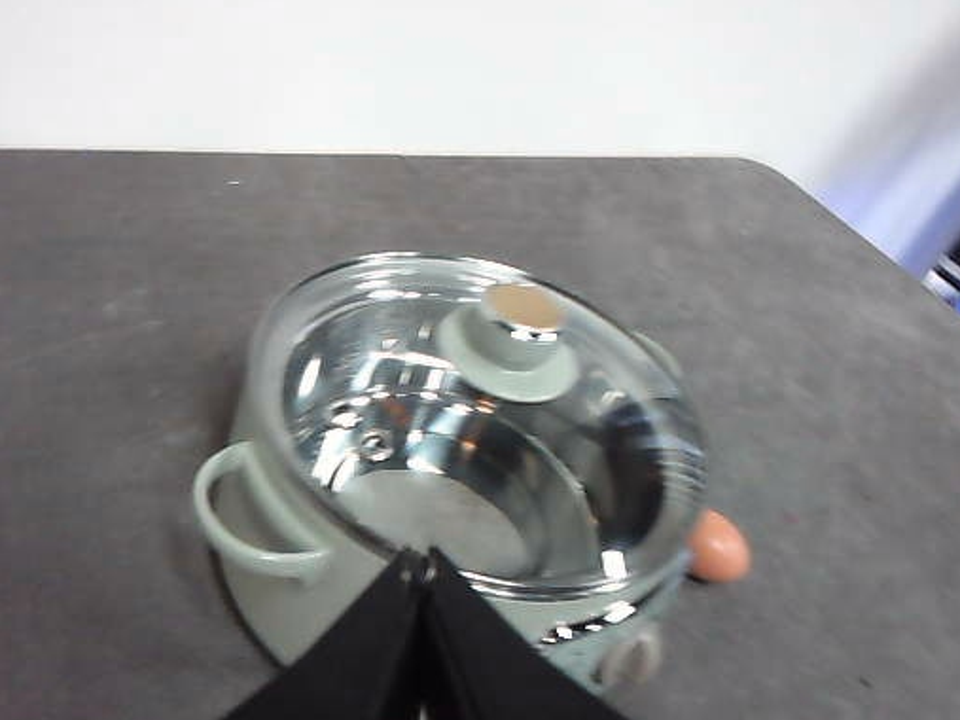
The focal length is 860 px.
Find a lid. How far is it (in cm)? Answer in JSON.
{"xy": [483, 419], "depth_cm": 52.9}
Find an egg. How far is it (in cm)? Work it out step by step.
Location: (718, 546)
Edge pixels: (719, 514), (719, 582)
Size in the image = 582 - 514 = 68 px
Actual size ~ 4.4 cm
Distance = focal length * actual size / size in the image = 860 * 4.4 / 68 = 55.6 cm
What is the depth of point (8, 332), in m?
0.564
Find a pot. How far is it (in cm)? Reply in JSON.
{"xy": [275, 590], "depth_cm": 38.8}
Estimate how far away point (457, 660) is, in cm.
9.4
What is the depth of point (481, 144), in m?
0.940
